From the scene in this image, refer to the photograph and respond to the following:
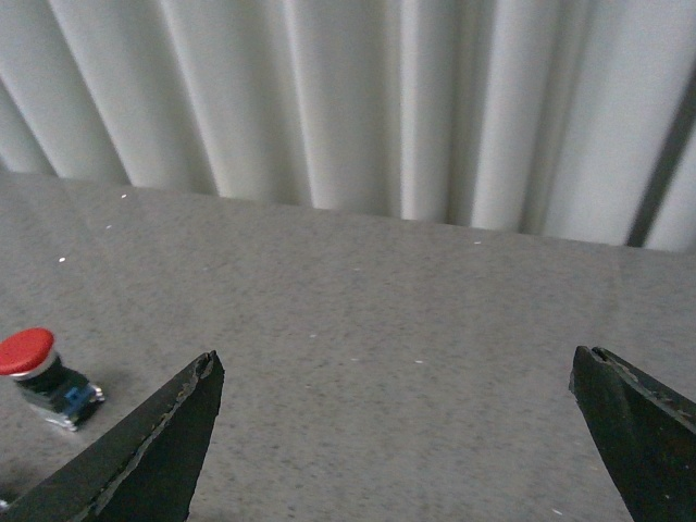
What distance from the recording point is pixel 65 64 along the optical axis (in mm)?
586

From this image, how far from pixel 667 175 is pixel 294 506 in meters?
0.446

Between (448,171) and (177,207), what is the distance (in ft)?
1.247

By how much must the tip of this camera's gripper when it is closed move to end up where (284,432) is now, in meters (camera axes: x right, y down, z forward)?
(-0.056, 0.102, 0.223)

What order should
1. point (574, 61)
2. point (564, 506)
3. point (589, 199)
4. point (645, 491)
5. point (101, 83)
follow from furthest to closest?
point (101, 83) > point (589, 199) > point (574, 61) > point (564, 506) > point (645, 491)

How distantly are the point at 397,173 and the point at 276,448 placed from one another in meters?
0.364

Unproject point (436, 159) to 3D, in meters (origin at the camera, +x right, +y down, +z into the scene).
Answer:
(0.101, -0.122, 0.493)

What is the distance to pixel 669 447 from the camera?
0.238 ft

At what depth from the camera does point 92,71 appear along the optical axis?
550 millimetres

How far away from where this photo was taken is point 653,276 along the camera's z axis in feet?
1.405

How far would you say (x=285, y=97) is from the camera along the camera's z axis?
527mm

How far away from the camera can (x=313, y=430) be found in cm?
32.2

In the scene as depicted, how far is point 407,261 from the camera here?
1.571 ft

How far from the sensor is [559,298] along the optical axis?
41.5 cm

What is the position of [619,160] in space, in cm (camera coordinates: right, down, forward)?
(26.2, -10.2, 41.4)

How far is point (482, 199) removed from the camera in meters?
0.499

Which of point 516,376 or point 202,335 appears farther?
point 202,335

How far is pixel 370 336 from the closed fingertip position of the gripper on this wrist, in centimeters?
29.6

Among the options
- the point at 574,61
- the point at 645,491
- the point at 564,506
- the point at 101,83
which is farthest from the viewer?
the point at 101,83

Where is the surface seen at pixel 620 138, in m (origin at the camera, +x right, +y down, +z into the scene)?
(0.256, -0.120, 0.404)

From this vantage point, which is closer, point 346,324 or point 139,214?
point 346,324

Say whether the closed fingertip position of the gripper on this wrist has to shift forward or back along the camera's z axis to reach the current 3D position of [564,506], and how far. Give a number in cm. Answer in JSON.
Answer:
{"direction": "forward", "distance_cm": 16.6}

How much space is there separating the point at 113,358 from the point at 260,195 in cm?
29.9

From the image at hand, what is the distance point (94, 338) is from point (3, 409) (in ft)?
0.286

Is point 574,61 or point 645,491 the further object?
point 574,61

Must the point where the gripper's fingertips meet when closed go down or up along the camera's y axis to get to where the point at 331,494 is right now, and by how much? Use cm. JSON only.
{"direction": "down", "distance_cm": 12.8}

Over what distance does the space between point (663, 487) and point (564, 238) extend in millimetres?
474
